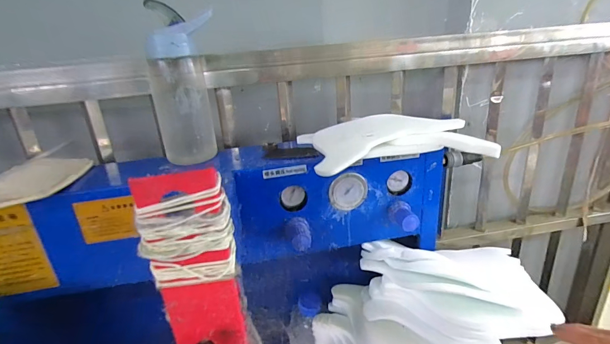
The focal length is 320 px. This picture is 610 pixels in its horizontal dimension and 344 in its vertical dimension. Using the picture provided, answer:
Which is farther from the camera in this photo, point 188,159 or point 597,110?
point 597,110

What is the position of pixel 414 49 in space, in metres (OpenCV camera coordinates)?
(0.180, -0.201, 0.529)

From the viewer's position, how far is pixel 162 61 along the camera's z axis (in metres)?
0.416

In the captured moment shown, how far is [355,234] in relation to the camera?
1.656 ft

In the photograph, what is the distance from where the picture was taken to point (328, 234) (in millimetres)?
493

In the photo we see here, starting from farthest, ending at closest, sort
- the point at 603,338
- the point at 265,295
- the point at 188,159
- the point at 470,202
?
the point at 470,202, the point at 265,295, the point at 188,159, the point at 603,338

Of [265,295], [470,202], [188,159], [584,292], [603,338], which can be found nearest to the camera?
[603,338]

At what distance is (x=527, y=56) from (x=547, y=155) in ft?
0.820

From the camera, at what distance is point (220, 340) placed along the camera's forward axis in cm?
28.2

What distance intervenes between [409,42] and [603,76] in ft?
1.407

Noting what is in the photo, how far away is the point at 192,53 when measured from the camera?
17.06 inches

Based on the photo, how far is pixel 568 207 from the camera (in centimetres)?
73.2

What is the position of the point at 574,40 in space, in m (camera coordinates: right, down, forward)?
(0.483, -0.236, 0.585)

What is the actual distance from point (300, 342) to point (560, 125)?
69.2cm

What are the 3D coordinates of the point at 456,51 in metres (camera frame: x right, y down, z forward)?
(0.257, -0.205, 0.551)

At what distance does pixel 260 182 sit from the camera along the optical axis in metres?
0.446

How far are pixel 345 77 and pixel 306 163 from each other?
188 millimetres

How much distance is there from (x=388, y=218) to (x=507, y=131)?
390 mm

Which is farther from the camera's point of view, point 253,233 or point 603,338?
point 253,233

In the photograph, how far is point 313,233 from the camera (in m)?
0.484

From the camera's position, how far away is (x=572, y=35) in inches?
22.72

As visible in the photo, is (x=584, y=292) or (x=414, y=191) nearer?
(x=414, y=191)

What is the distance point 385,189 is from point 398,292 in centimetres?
14.8
